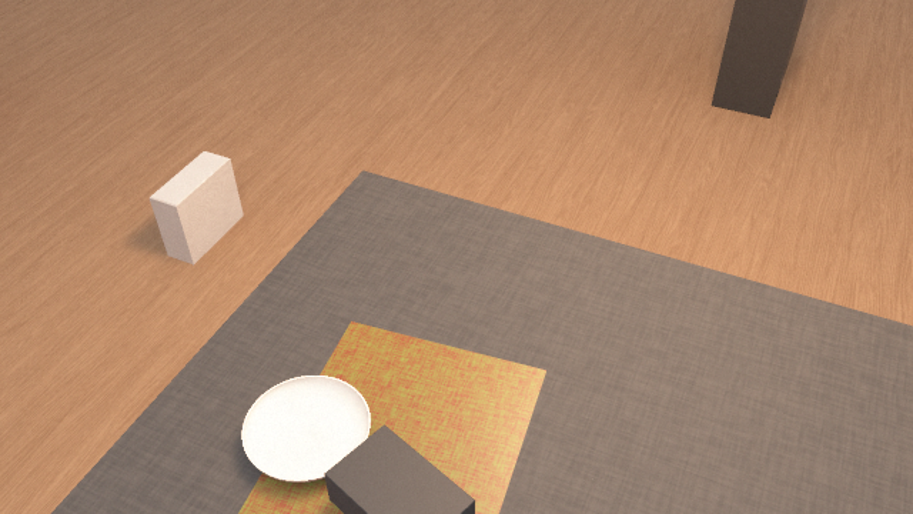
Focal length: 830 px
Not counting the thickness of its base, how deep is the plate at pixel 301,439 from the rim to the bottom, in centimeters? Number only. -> 1.7
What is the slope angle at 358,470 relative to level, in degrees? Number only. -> 0
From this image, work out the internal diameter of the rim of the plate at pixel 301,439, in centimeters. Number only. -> 15.3
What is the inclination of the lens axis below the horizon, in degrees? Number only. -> 42
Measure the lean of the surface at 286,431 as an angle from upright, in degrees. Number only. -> 90
